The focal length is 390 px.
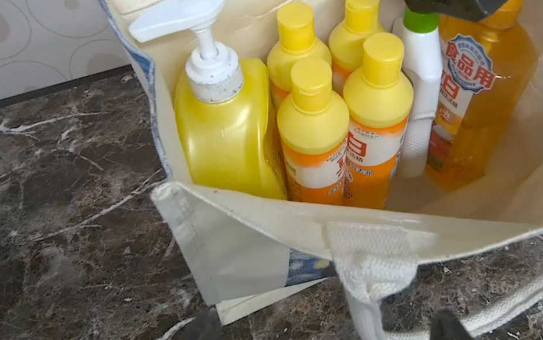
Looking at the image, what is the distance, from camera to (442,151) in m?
0.408

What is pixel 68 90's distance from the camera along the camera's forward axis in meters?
0.609

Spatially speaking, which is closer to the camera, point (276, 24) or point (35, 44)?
point (276, 24)

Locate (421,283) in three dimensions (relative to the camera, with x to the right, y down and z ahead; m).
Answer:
(0.158, 0.109, 0.409)

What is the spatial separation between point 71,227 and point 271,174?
31.1 cm

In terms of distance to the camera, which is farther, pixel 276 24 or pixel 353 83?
pixel 276 24

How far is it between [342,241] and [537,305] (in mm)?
328

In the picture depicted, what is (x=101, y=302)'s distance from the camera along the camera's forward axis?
0.450m

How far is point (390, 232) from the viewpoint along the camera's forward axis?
179 mm

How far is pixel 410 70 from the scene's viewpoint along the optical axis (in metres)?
0.324

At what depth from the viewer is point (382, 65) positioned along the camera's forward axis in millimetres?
249

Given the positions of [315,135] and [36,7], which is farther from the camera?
[36,7]

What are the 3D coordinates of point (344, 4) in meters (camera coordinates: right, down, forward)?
(0.063, -0.132, 0.314)

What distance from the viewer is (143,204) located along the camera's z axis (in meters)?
0.500

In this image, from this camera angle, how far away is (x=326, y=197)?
33.4 centimetres

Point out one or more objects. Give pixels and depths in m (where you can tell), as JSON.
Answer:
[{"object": "rope handle", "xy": [495, 307]}, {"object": "green cap", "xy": [422, 20], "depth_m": 0.299}]

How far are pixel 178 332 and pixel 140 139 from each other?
23.8cm

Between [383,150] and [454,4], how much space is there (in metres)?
0.121
